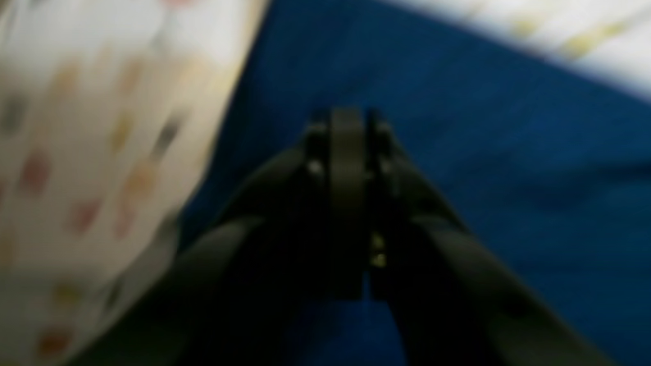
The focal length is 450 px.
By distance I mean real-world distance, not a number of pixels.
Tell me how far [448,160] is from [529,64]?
0.167ft

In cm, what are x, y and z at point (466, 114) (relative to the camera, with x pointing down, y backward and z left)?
(-2.6, -16.2, -5.3)

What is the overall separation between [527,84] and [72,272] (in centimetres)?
17.1

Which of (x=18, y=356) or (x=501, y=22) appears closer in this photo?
(x=18, y=356)

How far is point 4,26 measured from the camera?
143 mm

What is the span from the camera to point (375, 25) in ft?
0.539

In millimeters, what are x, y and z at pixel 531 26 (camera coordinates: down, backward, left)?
(-61, -168, -81)

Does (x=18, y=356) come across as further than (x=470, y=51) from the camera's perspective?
No

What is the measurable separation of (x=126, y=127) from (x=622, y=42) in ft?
0.623

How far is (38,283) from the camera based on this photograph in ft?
0.468

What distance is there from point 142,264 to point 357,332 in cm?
7.4

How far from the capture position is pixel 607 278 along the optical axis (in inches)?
6.21

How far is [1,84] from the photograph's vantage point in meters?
0.142

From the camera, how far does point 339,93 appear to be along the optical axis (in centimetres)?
16.0

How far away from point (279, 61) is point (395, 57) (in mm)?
43

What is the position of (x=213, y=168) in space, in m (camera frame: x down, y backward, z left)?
(-0.005, -0.156, 0.039)

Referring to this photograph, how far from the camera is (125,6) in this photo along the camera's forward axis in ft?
0.506

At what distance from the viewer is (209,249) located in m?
0.075

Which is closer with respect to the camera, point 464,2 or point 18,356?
point 18,356

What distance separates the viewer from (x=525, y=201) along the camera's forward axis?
6.27 inches

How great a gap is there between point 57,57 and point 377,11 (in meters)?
0.112
